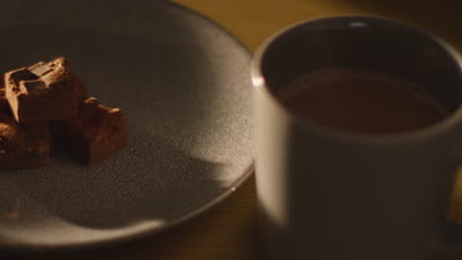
Q: Find the depth of the brownie piece seen at (42, 92). In cm, please. Tell me briefly.
A: Roughly 54.0 cm from the viewpoint.
Q: Tell me the distance from the viewpoint to the hot chocolate drink seen at (362, 102). In cm, please. Answer in a sentence.
A: It's 48.4 cm away.
Q: Measure how far the hot chocolate drink seen at (362, 102) and the brownie piece seen at (42, 92) are from each other. In cm, please. Tell me briefly.
A: Around 14.6 cm.
Q: For the surface at (453, 143) and the surface at (166, 82), which is farther from the camera? Answer in a sentence.
A: The surface at (166, 82) is the more distant one.
Q: How far back from the surface at (54, 226) is the surface at (133, 81) along the optical axis, in cm? Tell me briefly.
A: Just about 10.1 cm.
